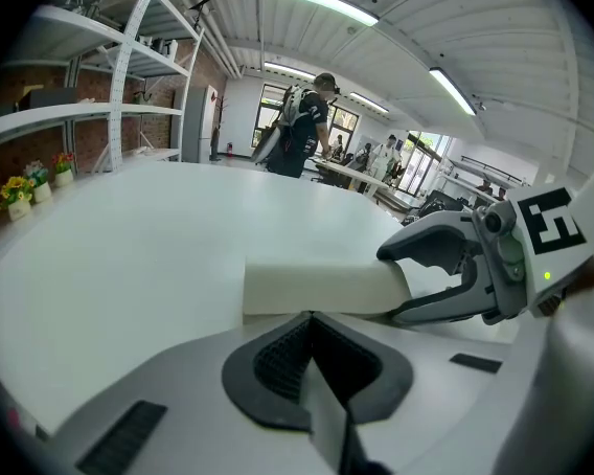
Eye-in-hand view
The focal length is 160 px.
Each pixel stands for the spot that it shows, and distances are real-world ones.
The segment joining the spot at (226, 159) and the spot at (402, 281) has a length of 519.6 cm.
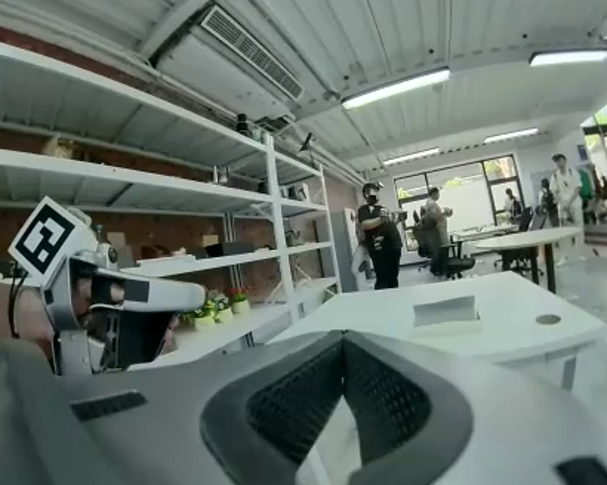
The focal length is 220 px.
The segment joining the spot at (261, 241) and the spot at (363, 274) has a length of 188.1 cm.
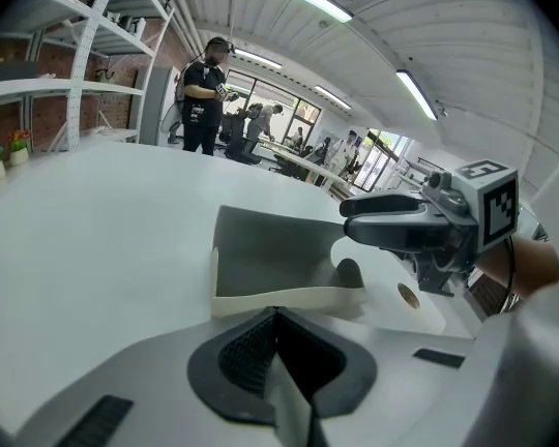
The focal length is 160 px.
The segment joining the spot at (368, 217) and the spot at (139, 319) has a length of 20.8 cm.
